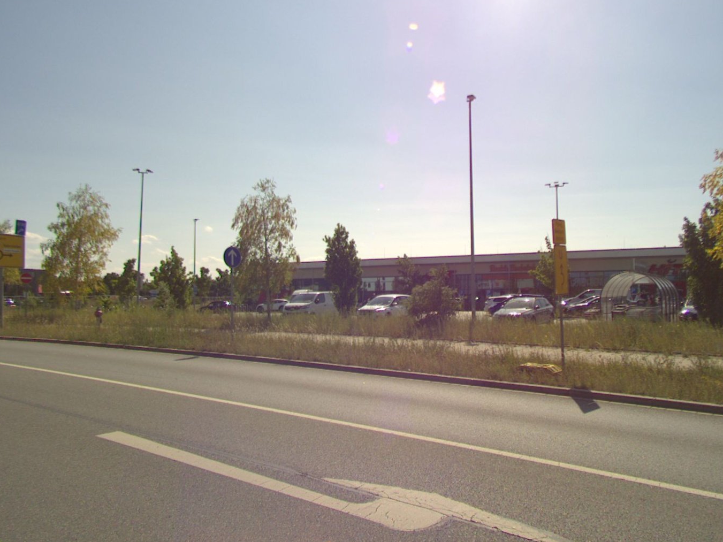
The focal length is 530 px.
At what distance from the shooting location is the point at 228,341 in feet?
51.3

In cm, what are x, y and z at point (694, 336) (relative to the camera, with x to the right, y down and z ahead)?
(804, 154, 1292)

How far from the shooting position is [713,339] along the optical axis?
41.3 feet

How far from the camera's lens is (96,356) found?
1353 centimetres

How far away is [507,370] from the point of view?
388 inches

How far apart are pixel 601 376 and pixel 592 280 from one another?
58714mm

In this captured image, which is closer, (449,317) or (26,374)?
(26,374)

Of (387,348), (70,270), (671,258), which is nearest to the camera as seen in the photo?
(387,348)

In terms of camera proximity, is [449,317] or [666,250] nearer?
[449,317]

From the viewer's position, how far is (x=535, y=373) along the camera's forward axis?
9624 millimetres

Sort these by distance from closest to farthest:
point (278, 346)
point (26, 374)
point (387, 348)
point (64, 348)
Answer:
point (26, 374), point (387, 348), point (278, 346), point (64, 348)

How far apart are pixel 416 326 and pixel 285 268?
7995 mm

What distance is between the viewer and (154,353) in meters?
14.2

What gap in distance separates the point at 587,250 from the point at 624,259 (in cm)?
588

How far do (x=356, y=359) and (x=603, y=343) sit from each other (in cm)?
671

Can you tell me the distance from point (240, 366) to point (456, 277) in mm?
58665

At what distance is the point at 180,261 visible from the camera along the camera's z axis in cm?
3533

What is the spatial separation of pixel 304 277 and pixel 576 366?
47.7 ft

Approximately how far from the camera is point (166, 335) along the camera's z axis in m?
16.1

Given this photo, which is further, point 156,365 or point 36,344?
point 36,344

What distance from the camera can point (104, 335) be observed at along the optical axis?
16.8 meters

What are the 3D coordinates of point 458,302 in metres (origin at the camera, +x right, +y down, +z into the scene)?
(3.35, 1.07, 18.45)

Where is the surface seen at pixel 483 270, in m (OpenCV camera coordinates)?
(15.35, -0.08, 67.26)
